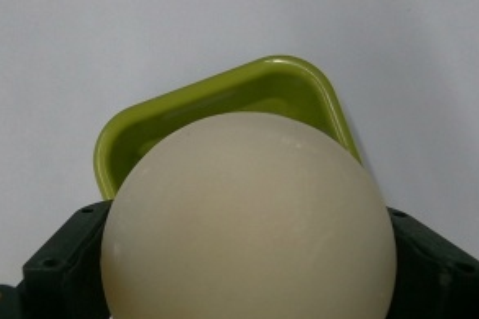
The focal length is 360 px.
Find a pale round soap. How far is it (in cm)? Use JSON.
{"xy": [249, 244], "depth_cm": 6.5}
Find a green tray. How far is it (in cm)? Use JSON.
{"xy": [275, 85], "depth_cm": 13.5}
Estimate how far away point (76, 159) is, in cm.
16.8
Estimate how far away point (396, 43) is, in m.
0.161
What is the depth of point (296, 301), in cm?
6.4
